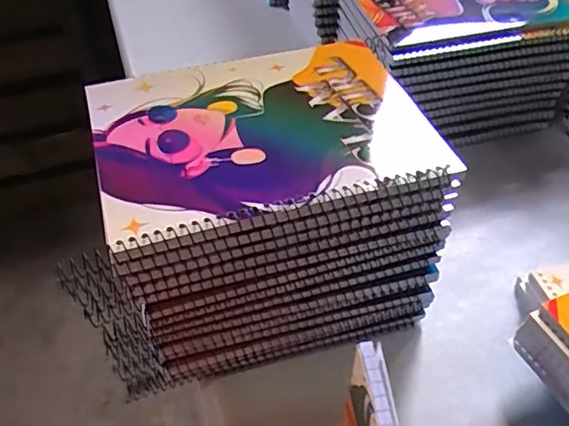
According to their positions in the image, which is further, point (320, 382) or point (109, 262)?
point (320, 382)

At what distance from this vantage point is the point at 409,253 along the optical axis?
35.7cm

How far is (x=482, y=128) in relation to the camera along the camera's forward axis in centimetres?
56.3

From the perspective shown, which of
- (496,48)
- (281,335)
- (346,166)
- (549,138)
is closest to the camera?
(346,166)

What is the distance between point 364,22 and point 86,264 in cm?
37.6

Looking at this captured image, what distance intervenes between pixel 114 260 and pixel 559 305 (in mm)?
282

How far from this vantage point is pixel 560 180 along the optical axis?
538mm

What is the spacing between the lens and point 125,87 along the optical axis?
36.0 centimetres

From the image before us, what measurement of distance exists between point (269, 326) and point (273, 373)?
0.053 meters

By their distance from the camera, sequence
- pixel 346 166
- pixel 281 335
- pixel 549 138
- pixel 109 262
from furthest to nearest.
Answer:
pixel 549 138
pixel 281 335
pixel 346 166
pixel 109 262

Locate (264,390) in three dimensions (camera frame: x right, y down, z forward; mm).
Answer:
(-14, 127, 392)

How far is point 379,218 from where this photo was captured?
0.317m

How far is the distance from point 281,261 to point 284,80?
4.98 inches

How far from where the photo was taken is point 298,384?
15.49 inches

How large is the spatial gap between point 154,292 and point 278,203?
8.5 centimetres

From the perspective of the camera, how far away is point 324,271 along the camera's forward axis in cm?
34.3

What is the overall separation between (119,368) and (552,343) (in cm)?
27.7

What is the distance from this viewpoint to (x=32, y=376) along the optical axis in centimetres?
121.9

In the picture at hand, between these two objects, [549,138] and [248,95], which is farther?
[549,138]

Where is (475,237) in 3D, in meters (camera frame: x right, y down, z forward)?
(0.165, 0.021, 0.476)

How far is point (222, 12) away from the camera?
2.927 feet

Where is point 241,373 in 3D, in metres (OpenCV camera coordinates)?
(-0.031, 0.116, 0.397)

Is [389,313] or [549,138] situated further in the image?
[549,138]
